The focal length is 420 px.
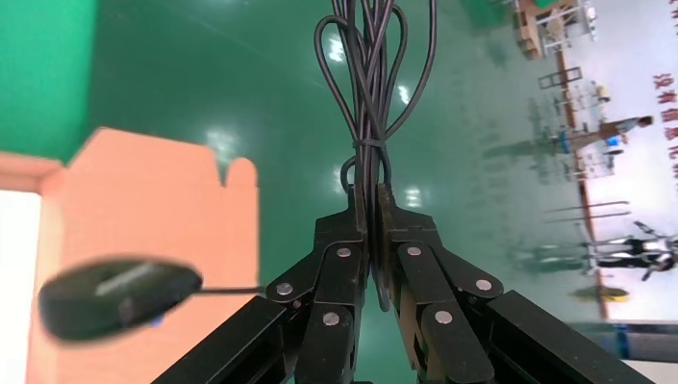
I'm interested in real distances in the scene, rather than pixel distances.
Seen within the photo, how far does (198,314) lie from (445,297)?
455mm

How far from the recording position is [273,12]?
765 millimetres

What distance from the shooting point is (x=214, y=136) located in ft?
2.00

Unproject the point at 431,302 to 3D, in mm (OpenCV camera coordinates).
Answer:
(21, 25, 93)

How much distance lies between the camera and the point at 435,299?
0.09 meters

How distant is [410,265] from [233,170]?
482 millimetres

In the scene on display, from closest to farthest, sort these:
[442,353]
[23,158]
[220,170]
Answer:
[442,353] < [23,158] < [220,170]

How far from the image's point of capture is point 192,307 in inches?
19.17

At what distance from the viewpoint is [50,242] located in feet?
1.32

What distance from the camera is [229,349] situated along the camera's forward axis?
0.271ft

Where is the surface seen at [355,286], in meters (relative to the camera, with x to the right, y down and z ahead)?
(0.004, 0.023, 0.101)

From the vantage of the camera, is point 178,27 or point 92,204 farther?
point 178,27

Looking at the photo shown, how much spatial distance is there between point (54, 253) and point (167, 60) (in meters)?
0.30

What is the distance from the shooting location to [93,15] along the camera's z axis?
49.8 cm

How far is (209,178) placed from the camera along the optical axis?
0.52 meters

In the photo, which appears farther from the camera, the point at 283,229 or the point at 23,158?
the point at 283,229

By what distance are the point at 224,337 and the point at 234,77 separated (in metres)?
0.63

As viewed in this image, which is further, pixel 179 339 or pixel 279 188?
pixel 279 188

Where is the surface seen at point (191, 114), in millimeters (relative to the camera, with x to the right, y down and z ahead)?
(-205, -108, 586)

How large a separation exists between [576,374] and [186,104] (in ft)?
1.93

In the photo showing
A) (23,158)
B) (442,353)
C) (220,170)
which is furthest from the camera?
(220,170)

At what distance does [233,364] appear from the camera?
80 mm

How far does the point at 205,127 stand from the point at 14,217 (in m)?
0.26
